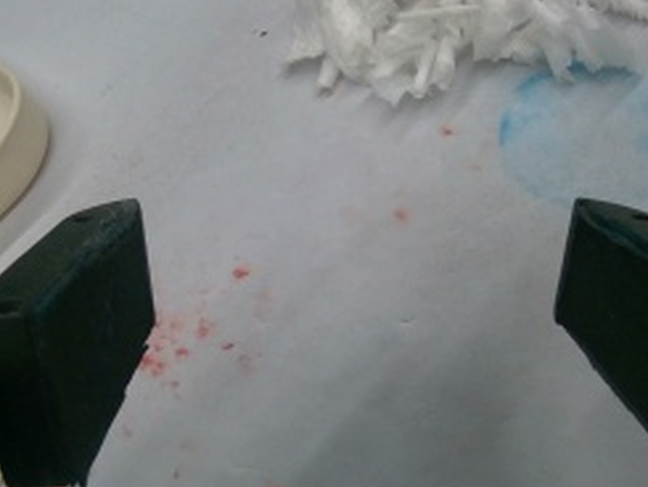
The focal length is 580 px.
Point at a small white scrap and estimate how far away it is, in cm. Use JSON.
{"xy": [398, 11], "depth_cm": 18.4}
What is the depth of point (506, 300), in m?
0.132
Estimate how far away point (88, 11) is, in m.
0.246
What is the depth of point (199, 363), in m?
0.146
